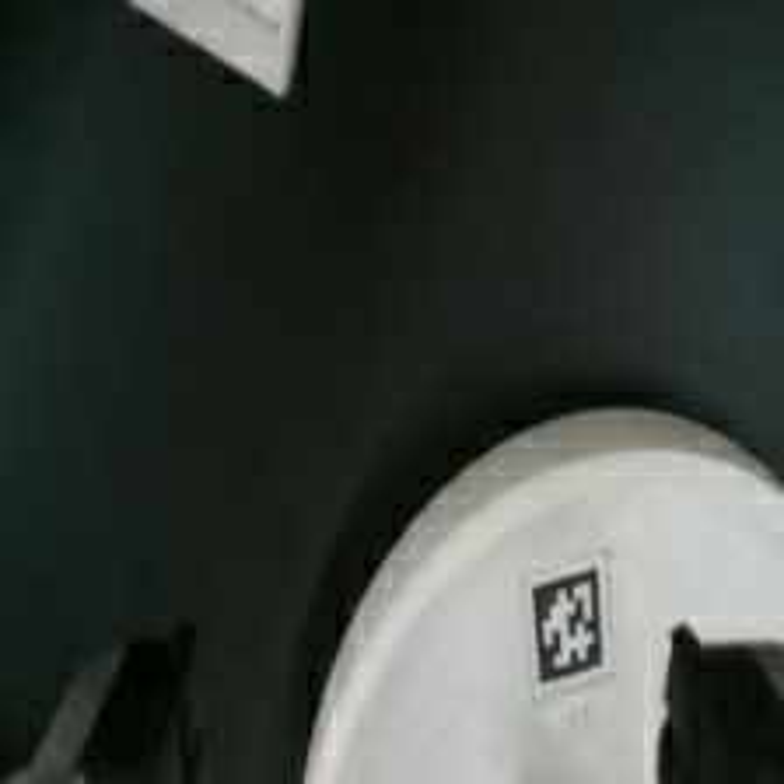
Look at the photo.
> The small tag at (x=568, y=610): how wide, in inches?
1.0 inches
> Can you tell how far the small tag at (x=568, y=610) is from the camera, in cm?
17.5 centimeters
